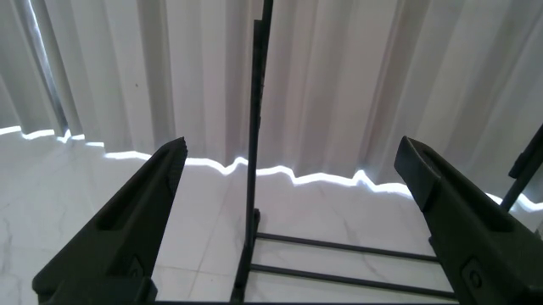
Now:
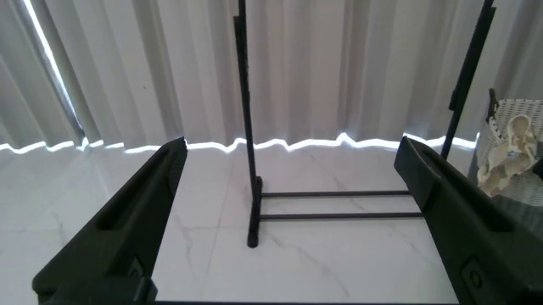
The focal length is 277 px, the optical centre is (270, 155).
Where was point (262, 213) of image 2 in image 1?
[254, 259]
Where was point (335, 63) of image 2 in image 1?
[365, 90]
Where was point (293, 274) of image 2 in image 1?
out of view
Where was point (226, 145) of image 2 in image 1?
[224, 165]
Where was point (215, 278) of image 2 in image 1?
out of view
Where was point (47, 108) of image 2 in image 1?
[28, 90]
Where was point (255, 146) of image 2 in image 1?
[257, 169]
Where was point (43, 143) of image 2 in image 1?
[18, 129]
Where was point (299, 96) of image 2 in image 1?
[317, 120]
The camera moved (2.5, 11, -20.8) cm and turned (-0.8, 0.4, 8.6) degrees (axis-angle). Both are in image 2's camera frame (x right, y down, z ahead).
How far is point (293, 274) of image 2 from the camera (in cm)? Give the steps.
Same point in image 1: out of view, so can't triangulate
Depth ≈ 89.6 cm
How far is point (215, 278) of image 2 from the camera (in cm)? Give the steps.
Same point in image 1: out of view, so can't triangulate
Depth ≈ 89.6 cm
